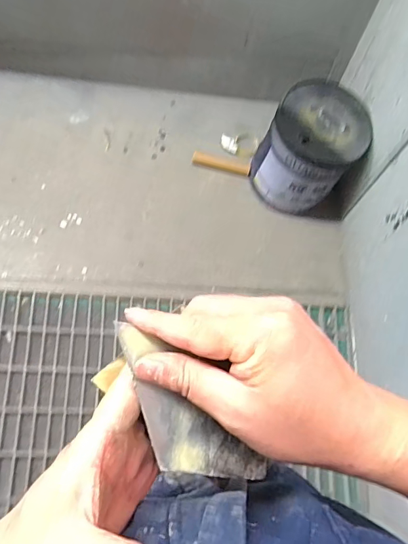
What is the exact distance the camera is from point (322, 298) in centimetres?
136.9

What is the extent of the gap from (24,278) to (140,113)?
652mm

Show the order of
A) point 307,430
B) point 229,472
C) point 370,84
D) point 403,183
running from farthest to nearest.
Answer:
point 370,84 → point 403,183 → point 229,472 → point 307,430

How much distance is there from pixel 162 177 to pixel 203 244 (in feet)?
0.83

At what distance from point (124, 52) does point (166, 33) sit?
16.2 centimetres

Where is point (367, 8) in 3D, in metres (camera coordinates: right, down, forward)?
(0.443, -0.713, 1.182)

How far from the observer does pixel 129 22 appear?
4.167 ft

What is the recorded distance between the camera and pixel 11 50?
4.566 feet

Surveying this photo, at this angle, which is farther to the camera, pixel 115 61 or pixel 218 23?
pixel 115 61

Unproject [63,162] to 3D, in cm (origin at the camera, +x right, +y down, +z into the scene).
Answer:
(-44.1, -34.5, 136.9)

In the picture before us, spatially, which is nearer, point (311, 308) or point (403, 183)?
point (403, 183)

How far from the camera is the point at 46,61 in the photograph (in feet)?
4.65

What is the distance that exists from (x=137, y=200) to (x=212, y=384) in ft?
3.92

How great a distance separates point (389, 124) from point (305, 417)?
1062 mm

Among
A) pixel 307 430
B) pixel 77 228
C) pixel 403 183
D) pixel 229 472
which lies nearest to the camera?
pixel 307 430

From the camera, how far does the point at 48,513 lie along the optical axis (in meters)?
0.21

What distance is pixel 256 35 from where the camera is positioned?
1.28 meters

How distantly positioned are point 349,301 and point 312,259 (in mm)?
173

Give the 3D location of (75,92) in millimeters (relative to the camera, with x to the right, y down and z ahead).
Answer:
(-428, -601, 1457)

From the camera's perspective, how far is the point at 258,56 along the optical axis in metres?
1.35

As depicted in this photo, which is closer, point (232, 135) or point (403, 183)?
point (403, 183)

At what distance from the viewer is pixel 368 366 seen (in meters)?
1.22

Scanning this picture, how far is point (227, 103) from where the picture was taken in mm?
1499
